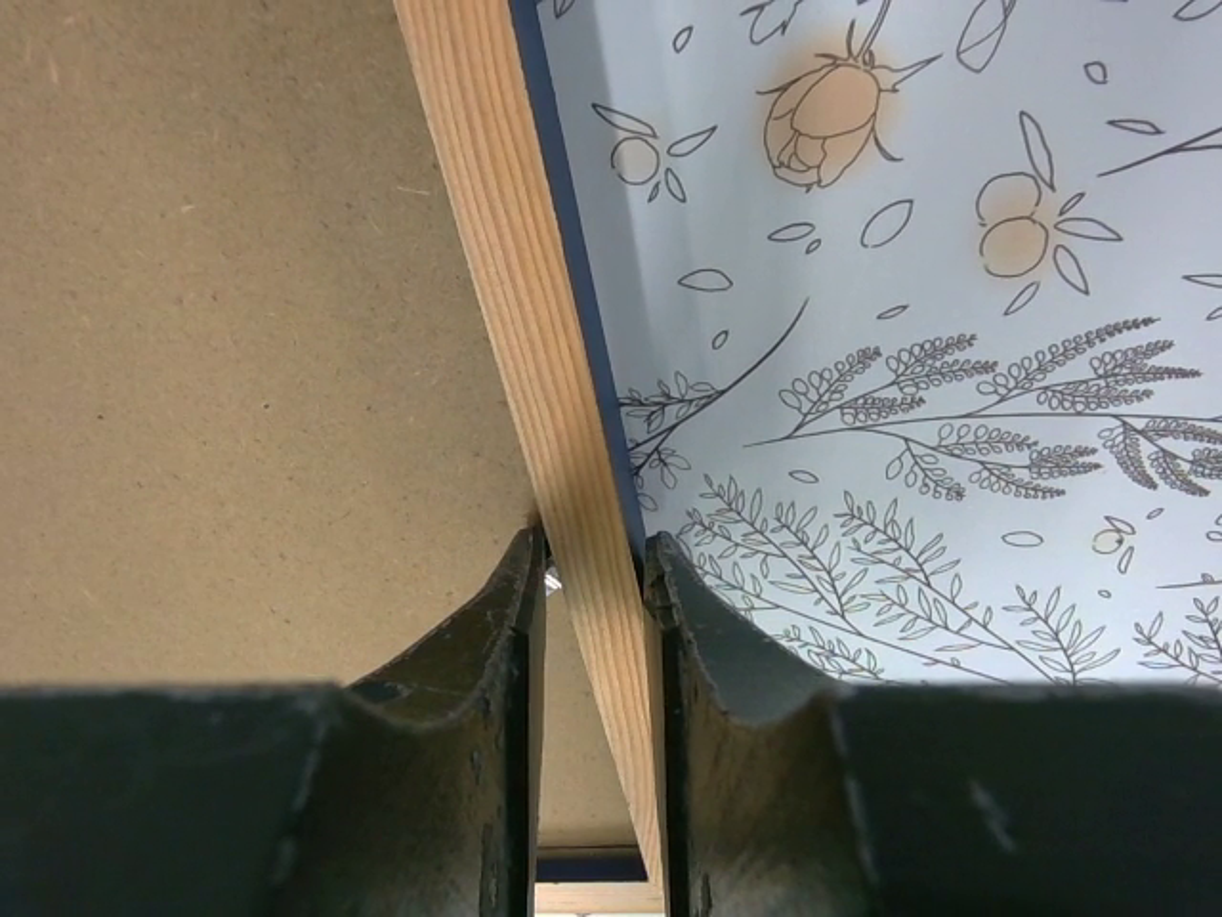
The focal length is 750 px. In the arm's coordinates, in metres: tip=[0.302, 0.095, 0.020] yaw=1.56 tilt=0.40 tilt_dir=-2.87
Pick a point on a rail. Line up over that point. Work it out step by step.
Rail: at (516, 287)
Where the gripper would land: (597, 549)
Gap right in the picture ≈ -0.013 m
Gap up in the picture ≈ 0.053 m
Picture right, in the arm's axes = (cos(yaw), sin(yaw)) = (cos(1.56), sin(1.56)) = (0.011, 1.000)
Picture up, in the arm's axes = (-sin(yaw), cos(yaw)) = (-1.000, 0.011)
Move = gap right · picture right + gap up · picture up = -0.013 · (0.011, 1.000) + 0.053 · (-1.000, 0.011) = (-0.053, -0.012) m
New position = tip + move = (0.302, 0.095) + (-0.053, -0.012) = (0.249, 0.083) m
Distance to move = √((-0.053)² + (-0.012)²) = 0.054 m
Lined up to begin with (within 0.02 m)? 0.054 ≥ 0.02, so no
